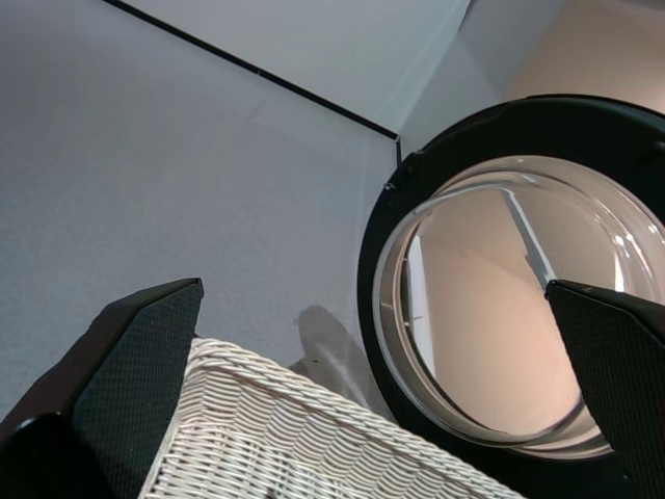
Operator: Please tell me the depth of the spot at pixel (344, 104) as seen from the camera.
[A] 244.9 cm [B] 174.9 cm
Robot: B
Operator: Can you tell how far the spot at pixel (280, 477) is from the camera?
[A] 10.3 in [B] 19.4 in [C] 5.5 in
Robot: A
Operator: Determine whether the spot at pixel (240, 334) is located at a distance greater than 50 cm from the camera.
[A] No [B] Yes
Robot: B
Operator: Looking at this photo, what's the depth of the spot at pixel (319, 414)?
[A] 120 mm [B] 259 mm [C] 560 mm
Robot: B
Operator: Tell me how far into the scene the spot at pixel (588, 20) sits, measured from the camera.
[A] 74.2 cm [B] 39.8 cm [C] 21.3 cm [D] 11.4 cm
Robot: A
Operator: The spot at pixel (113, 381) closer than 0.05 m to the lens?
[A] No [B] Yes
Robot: A
